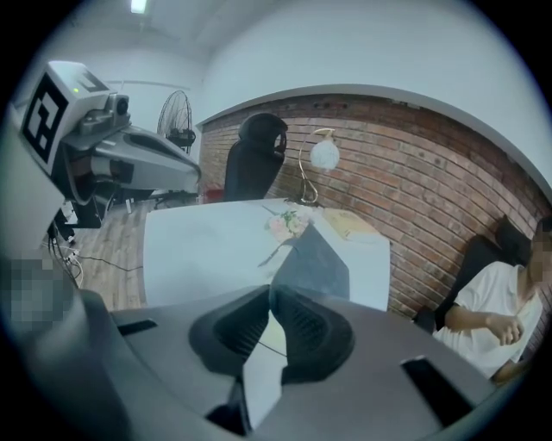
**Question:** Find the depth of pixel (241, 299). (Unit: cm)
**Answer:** The depth is 8.2 cm.

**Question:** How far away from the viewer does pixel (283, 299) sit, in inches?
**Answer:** 3.8 in or so.

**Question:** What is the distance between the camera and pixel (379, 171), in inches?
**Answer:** The camera is 20.9 in from pixel (379, 171).

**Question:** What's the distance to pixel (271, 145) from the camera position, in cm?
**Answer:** Its depth is about 59.0 cm.

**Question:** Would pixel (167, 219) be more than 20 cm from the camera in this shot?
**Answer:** Yes

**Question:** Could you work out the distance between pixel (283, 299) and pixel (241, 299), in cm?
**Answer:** I get 3.5 cm.

